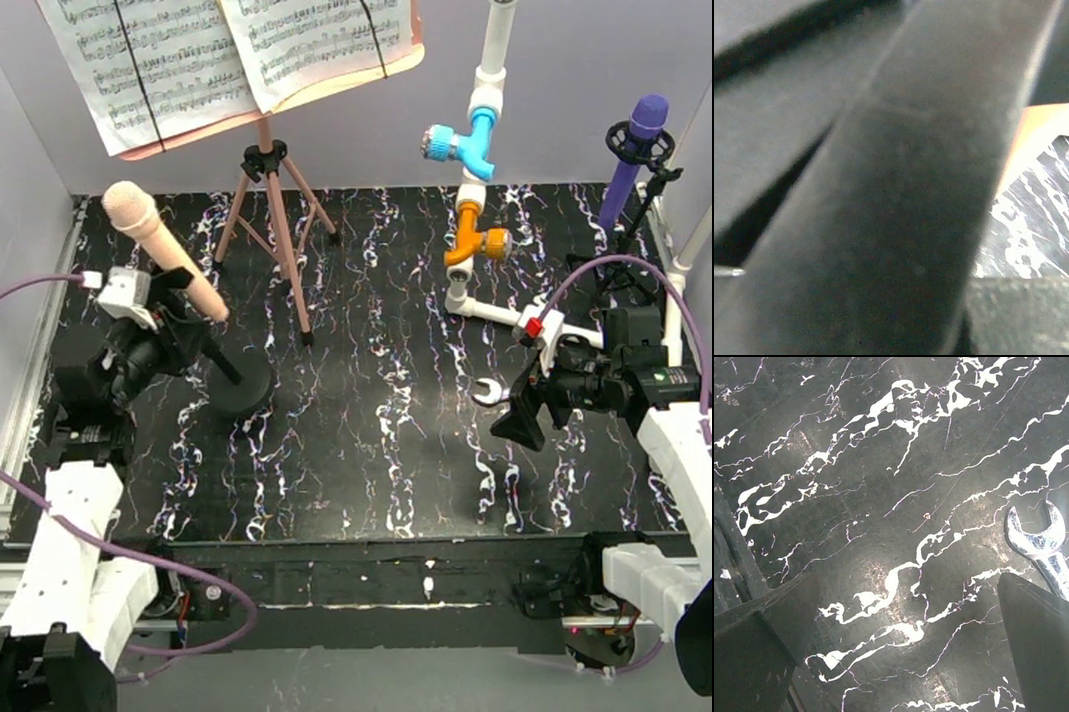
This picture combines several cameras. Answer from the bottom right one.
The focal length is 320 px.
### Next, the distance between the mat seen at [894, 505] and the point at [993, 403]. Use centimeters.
12.7 centimeters.

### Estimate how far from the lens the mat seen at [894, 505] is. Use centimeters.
29.1 centimeters.

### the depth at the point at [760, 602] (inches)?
4.3 inches.

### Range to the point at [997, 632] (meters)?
0.261 meters.

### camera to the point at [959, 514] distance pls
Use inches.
10.9 inches.

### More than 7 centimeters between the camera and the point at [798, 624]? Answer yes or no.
Yes.

